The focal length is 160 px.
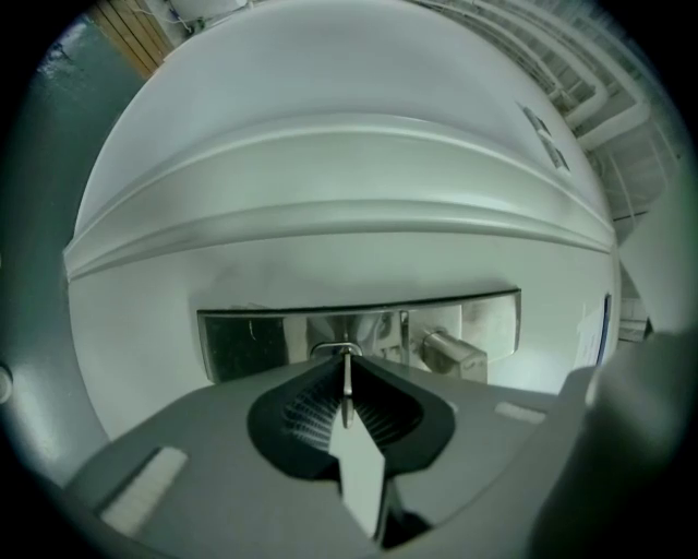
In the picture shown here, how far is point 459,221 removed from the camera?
13.6 centimetres

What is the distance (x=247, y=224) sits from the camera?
12.6cm

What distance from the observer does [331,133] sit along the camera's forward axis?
11.4cm

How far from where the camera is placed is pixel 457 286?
13.0 cm

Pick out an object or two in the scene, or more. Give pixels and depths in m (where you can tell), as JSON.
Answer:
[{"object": "handle stub", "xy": [454, 352], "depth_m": 0.086}, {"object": "white door", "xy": [327, 186], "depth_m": 0.126}, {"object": "chrome lock plate", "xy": [251, 344], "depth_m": 0.113}, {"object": "thin metal key", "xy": [346, 393]}]

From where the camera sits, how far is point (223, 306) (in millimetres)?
117

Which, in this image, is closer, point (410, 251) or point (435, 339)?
point (435, 339)

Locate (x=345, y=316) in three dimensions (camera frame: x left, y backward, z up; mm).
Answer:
(3, -117, -27)

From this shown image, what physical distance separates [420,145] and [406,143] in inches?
0.55

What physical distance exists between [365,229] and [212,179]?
156mm

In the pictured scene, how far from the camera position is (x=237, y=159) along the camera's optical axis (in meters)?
0.114

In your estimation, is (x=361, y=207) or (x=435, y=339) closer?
(x=435, y=339)

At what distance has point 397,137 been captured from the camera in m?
0.117

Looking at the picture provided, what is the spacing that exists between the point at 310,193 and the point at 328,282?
0.248ft

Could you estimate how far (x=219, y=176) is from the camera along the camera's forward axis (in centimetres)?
11.6

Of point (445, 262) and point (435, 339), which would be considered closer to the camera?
point (435, 339)

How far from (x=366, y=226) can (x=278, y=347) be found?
4.67 inches

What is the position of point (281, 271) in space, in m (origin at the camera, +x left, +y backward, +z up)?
(0.053, -0.123, 0.006)
